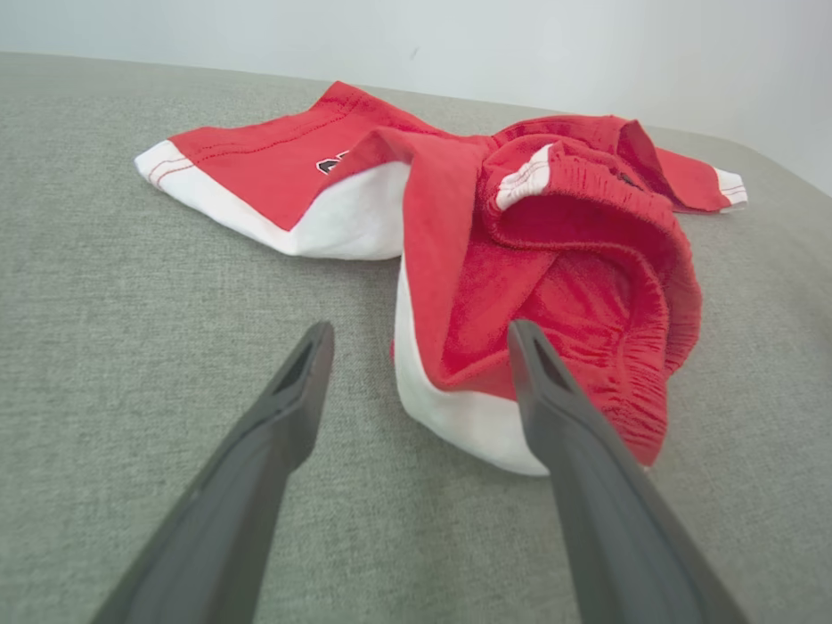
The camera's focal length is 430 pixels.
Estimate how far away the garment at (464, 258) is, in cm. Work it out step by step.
Real span ≈ 26.2 cm
Edge pixels: (149, 149), (696, 338)
Span in the image = sqrt((696 - 149)^2 + (338 - 149)^2) = 579 px
Depth = focal length * real span / span in the image = 430 * 26.2 / 579 = 19.5 cm
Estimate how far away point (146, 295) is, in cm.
16.2
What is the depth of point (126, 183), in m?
0.20
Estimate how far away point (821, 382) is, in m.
0.22
